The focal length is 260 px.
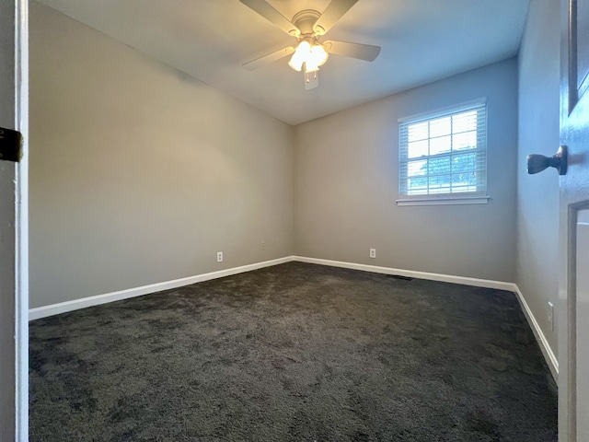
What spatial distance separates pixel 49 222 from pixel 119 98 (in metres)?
1.32

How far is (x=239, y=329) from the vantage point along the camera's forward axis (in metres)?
1.89

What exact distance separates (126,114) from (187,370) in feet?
8.19

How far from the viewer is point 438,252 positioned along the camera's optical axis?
312 cm

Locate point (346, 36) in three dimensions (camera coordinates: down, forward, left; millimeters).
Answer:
(-1687, 2363, -475)

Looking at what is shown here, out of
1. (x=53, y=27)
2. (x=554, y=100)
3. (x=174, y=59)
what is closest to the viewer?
(x=554, y=100)

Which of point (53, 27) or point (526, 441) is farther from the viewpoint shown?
point (53, 27)

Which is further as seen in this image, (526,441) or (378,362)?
(378,362)

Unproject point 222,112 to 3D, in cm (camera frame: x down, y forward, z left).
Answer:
(-144, 345, 96)

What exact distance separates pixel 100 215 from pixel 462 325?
323cm

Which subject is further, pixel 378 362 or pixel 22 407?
pixel 378 362

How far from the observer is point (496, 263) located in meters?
2.76

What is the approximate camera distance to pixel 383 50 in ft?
8.29

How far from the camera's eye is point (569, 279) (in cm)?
61

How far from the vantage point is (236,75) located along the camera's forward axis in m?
3.03

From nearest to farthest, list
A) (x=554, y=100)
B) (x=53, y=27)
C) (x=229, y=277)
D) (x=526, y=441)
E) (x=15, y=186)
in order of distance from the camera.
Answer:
(x=15, y=186) → (x=526, y=441) → (x=554, y=100) → (x=53, y=27) → (x=229, y=277)

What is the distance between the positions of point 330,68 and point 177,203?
230 cm

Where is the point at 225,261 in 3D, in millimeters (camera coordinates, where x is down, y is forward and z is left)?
(544, 3512, 944)

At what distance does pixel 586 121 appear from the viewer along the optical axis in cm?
51

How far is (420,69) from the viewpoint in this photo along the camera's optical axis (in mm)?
2840

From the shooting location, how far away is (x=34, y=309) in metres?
2.08

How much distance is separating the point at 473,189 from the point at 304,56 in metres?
2.32

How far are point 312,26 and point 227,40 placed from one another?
876 millimetres
